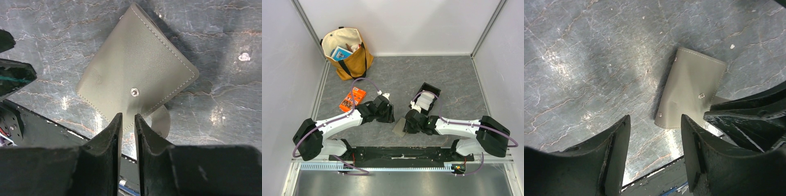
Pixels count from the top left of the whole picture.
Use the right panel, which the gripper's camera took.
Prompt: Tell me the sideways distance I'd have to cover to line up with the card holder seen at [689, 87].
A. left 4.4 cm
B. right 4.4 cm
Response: B

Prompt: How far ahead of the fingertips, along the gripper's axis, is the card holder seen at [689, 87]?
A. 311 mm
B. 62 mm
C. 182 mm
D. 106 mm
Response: B

